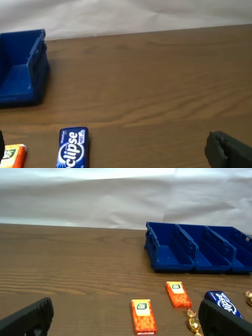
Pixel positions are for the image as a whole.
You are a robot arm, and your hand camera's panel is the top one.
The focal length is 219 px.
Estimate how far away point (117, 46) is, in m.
0.56
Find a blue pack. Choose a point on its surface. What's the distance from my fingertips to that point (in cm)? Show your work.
Where the fingertips would meet: at (107, 131), depth ≈ 9.9 cm
Blue pack: at (72, 154), depth ≈ 25.2 cm
Ahead = object depth - fingertip depth = 25.2 - 9.9 = 15.3 cm
Right of the fingertips ≈ -4.0 cm
Down from the fingertips ≈ 7.5 cm
Straight-line distance = √(ahead² + right² + down²) = √(15.3² + (-4.0)² + 7.5²) = 17.5 cm
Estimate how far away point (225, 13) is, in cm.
62.4
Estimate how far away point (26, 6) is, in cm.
55.6
